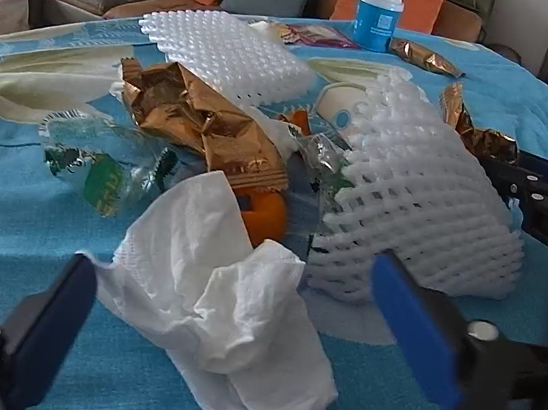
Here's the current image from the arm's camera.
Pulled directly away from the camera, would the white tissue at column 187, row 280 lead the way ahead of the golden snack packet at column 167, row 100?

no

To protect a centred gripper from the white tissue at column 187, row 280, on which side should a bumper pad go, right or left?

left

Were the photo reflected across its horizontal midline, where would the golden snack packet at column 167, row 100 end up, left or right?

left

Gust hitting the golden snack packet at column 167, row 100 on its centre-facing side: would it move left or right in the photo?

left

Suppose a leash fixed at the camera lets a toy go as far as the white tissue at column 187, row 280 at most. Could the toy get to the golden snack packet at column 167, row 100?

no

